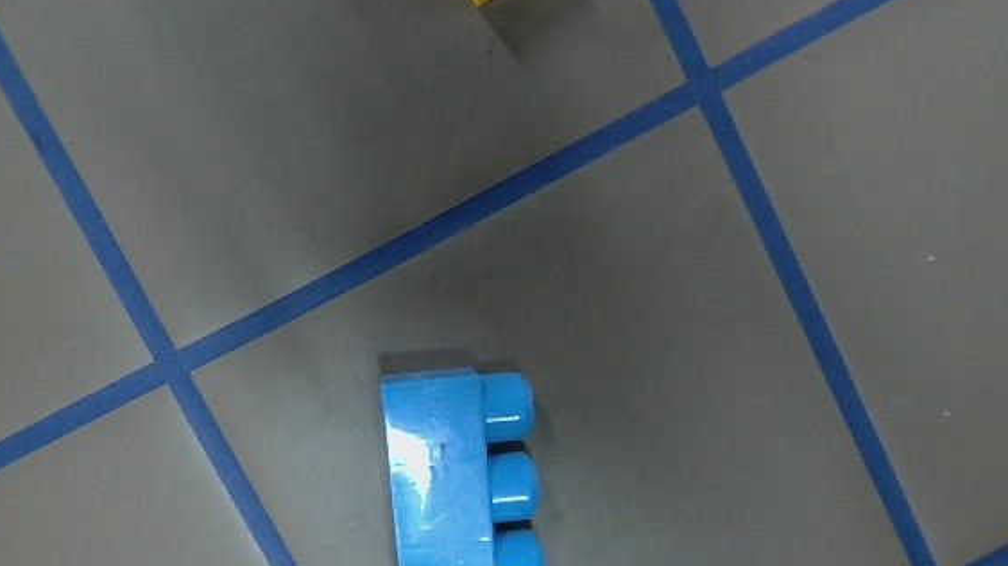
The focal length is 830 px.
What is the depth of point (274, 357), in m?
0.331
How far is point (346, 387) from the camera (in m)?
0.334
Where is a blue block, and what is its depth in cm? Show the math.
Location: (453, 488)
Edges: (392, 502), (538, 488)
Size in the image = √((538 - 392)² + (502 - 488)²) = 147 px
Actual size ≈ 5.6 cm
Distance = focal length · actual size / size in the image = 830 · 5.6 / 147 = 31.6 cm
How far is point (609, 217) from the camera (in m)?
0.330
